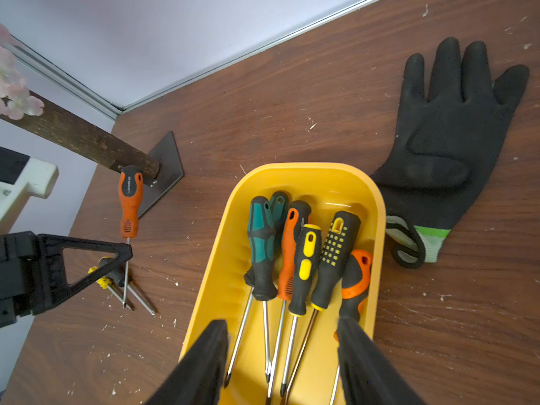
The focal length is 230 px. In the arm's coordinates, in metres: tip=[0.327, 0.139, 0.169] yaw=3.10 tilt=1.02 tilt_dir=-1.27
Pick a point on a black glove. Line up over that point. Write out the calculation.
Black glove: at (446, 140)
Going straight down, the gripper lands at: (357, 331)
Error right in the picture ≈ 0.112 m
Error up in the picture ≈ 0.155 m
Picture right, in the arm's axes = (cos(yaw), sin(yaw)) = (cos(3.10), sin(3.10)) = (-0.999, 0.042)
Picture up, in the arm's axes = (-sin(yaw), cos(yaw)) = (-0.042, -0.999)
Move = error right · picture right + error up · picture up = 0.112 · (-0.999, 0.042) + 0.155 · (-0.042, -0.999) = (-0.118, -0.150) m
Goal = tip + move = (0.327, 0.139) + (-0.118, -0.150) = (0.209, -0.011) m
Distance to move = √((-0.118)² + (-0.150)²) = 0.191 m
Lined up before the move (within 0.02 m)? 0.191 ≥ 0.02, so no
